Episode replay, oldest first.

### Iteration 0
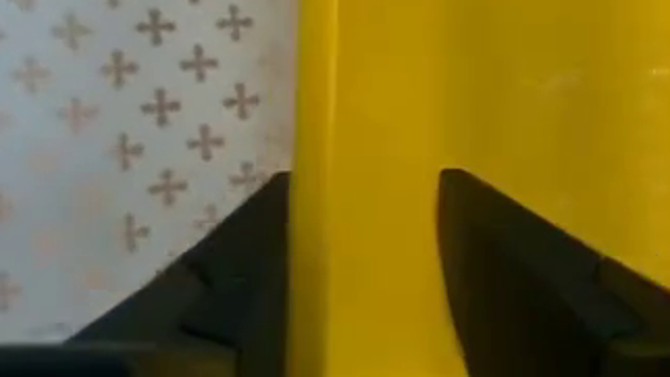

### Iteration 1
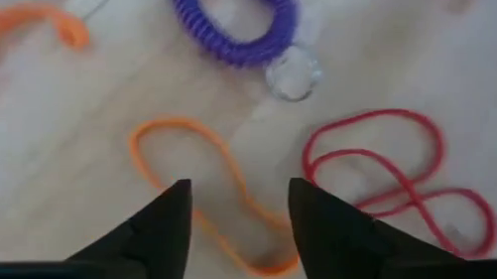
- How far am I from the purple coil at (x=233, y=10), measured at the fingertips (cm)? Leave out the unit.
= 8.1
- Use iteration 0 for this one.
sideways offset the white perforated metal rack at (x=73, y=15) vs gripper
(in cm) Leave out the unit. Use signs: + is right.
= -5.8
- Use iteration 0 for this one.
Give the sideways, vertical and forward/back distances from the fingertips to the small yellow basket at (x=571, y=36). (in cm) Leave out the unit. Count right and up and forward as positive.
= 5.9, 0.5, 8.4
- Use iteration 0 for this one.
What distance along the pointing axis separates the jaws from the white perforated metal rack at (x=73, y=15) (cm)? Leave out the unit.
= 3.3
